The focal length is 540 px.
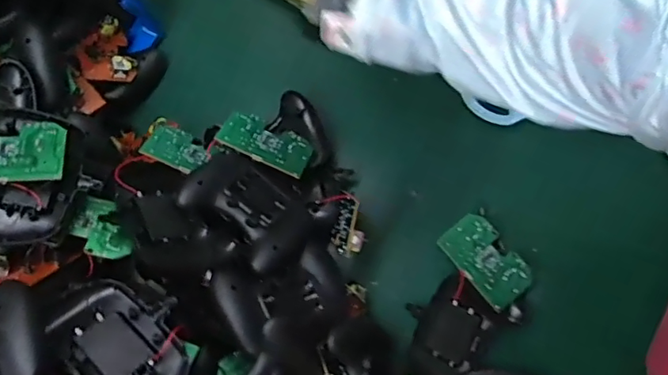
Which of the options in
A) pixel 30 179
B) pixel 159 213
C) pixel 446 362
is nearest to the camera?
pixel 30 179

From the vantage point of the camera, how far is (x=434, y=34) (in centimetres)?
32.0

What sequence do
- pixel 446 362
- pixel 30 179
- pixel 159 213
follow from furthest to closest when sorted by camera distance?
pixel 446 362
pixel 159 213
pixel 30 179

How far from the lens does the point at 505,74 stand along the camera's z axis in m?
0.300

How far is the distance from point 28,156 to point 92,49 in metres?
0.191

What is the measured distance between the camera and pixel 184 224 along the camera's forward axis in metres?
0.493

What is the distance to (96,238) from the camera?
1.512ft

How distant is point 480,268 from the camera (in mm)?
542

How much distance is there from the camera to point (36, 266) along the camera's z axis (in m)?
0.444

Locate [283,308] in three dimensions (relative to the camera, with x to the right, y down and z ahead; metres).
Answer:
(-0.045, 0.108, 0.481)

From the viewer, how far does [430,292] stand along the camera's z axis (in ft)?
1.882

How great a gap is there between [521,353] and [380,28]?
0.374 meters

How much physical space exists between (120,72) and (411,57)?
0.385m

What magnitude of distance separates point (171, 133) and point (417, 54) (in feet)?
0.998

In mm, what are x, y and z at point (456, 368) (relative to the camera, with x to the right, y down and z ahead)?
(121, 179, 531)

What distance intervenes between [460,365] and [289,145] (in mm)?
280

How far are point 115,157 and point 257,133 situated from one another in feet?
0.484

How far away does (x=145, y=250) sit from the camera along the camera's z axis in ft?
1.479

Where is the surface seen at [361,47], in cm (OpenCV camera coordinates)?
(1.7, -8.8, 33.6)

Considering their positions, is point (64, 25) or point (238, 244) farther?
point (64, 25)

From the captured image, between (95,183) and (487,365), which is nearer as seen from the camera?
(95,183)

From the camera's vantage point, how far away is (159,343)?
1.343 feet

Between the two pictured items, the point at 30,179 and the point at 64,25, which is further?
the point at 64,25
